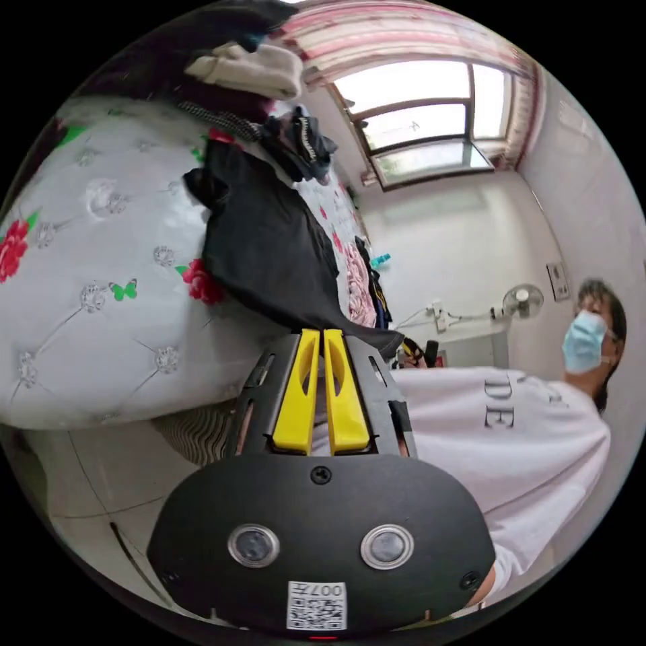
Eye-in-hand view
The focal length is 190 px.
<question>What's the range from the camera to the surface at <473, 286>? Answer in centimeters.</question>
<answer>about 159.7 cm</answer>
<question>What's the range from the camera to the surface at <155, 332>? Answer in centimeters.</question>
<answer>about 16.8 cm</answer>
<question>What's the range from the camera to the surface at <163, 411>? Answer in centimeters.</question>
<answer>about 16.6 cm</answer>
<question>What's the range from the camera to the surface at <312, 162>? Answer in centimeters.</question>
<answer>about 44.9 cm</answer>
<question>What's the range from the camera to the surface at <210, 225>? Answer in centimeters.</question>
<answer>about 25.3 cm</answer>
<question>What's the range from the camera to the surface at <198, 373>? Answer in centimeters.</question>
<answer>about 20.8 cm</answer>
